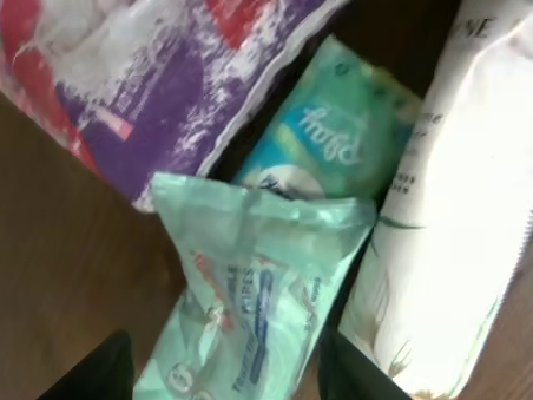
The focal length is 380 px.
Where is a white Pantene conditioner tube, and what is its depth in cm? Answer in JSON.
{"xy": [512, 89], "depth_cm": 12.0}
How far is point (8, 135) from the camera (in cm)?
23.1
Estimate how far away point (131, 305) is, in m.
0.22
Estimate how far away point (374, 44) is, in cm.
17.0
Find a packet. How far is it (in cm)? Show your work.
Position in the image: (329, 149)
Edge pixels: (301, 198), (383, 71)
Size in pixels = √((383 − 301)² + (198 − 71)²) = 151 px
Actual size ≈ 5.8 cm
Depth = focal length × actual size ÷ size in pixels = 380 × 5.8 ÷ 151 = 14.6 cm
